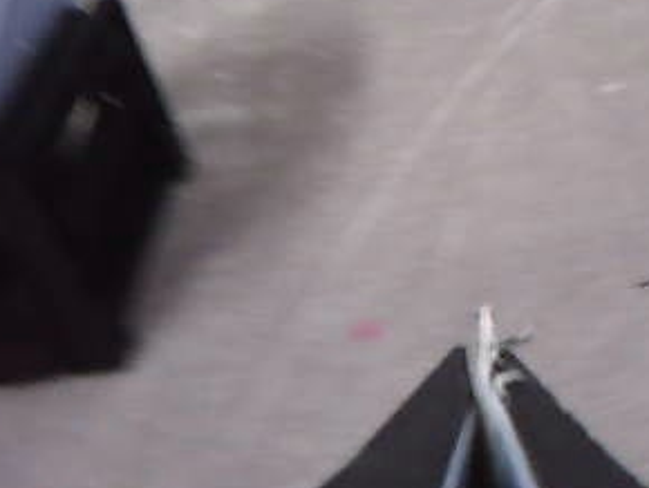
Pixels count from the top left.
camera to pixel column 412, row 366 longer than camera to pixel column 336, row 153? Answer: Nope
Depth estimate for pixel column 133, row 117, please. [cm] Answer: 39.2
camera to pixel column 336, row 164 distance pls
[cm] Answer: 40.2
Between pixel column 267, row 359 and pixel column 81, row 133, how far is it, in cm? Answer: 10.8
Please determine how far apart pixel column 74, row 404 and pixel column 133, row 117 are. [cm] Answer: 11.4
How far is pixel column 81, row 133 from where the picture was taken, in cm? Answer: 36.5
